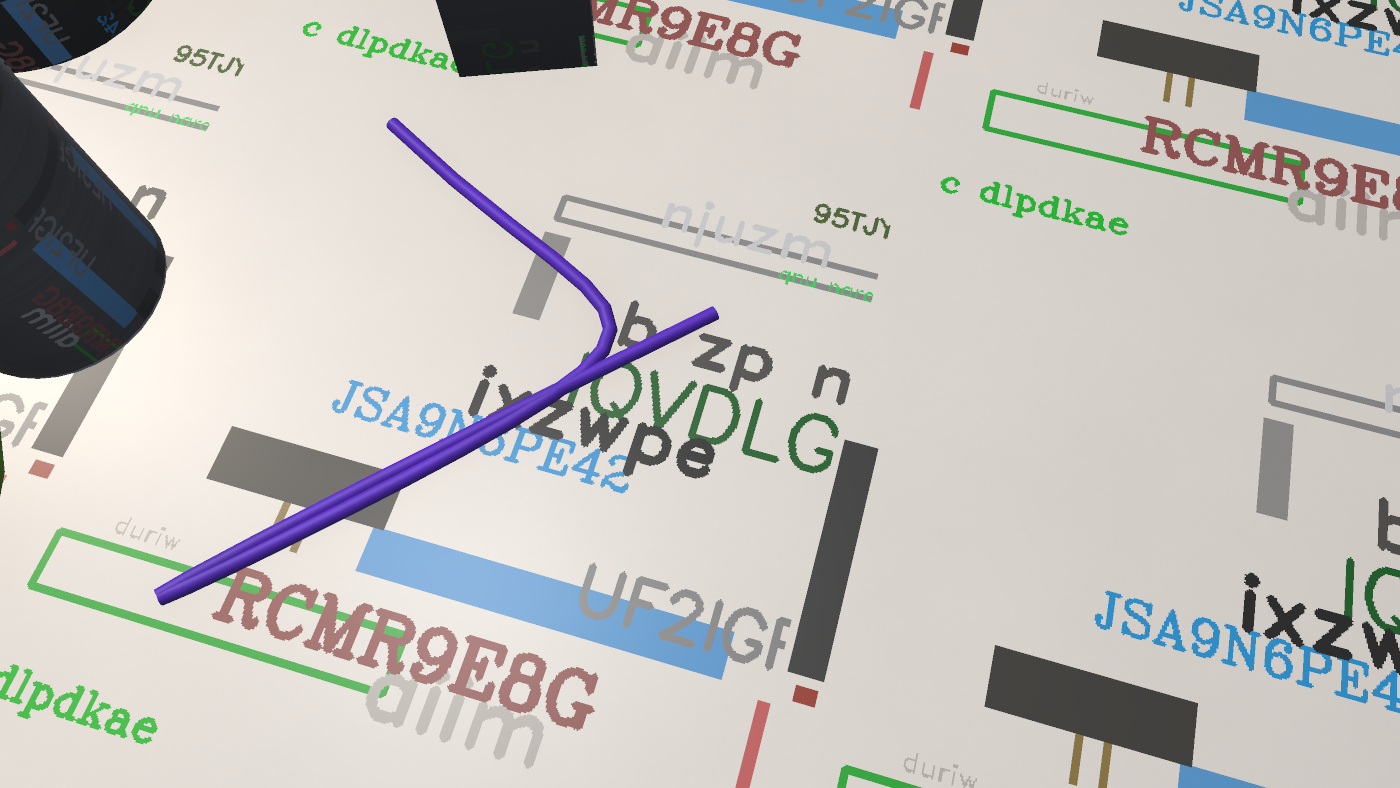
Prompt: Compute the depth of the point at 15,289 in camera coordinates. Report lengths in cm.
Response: About 21.8 centimeters.

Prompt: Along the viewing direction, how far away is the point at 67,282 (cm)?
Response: The camera is 22.8 centimeters from the point at 67,282.

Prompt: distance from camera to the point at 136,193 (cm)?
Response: Maybe 27.6 centimeters.

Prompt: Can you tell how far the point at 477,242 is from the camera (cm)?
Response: Its depth is about 27.1 centimeters.

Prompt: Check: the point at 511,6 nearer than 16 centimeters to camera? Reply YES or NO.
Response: NO.

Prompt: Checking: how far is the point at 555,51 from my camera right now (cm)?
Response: Estimated at 28.5 centimeters.

